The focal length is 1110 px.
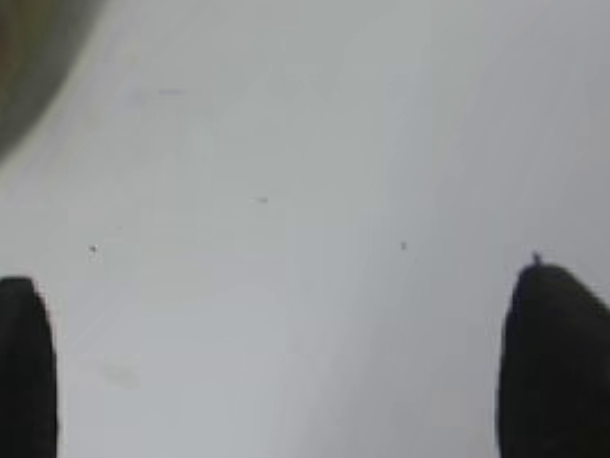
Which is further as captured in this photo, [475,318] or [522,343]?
[475,318]

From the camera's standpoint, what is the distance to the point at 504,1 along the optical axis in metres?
0.413

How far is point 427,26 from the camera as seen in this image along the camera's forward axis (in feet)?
1.348

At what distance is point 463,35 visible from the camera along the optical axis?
40.9 centimetres

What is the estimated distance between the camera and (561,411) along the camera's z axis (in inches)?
4.01

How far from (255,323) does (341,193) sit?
54mm

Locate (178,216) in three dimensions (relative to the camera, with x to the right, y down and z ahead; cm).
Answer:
(-4.4, -0.4, 38.9)

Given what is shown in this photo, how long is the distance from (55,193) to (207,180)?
54mm

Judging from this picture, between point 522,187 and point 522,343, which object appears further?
point 522,187

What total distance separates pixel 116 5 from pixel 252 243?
0.110 m

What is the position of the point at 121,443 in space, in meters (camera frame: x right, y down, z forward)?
(-0.059, 0.068, 0.365)

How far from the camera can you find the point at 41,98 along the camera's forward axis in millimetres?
405

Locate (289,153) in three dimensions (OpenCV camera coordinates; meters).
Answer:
(-0.006, -0.027, 0.396)

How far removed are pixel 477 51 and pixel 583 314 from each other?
311 millimetres

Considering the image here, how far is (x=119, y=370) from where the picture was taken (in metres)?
0.372

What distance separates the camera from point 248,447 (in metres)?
0.363

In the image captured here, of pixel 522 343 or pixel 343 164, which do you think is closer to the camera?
pixel 522 343

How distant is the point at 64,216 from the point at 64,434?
7.4cm

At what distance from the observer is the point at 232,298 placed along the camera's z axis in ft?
1.244

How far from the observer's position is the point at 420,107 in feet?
1.313

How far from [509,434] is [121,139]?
29.8 cm
